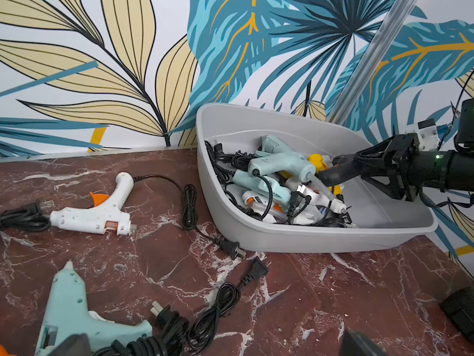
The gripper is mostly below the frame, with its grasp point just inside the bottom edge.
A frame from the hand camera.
does the gripper need to shift left to line up with the white glue gun at pixel x=98, y=218
Write 1 for yes and 0 for no.
1
right shift needed to reach the mint glue gun at pixel x=67, y=320? Write 1 for yes and 0 for no.
0
After a 7 cm push forward along its pointing axis, is the end effector still shy of the mint glue gun at pixel x=67, y=320? Write 1 for yes and 0 for no.
1
What's the depth to the white glue gun at pixel x=98, y=218 (centimetres)?
37.5 cm
